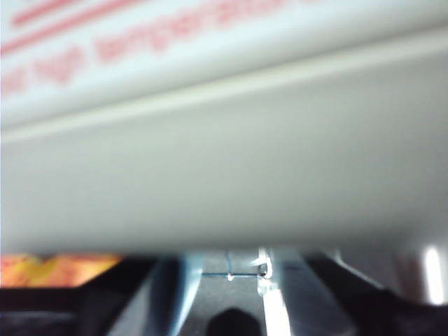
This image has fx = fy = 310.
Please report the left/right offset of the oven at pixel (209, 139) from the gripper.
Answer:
0.5 cm to the left.
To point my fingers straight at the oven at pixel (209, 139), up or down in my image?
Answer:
Up.
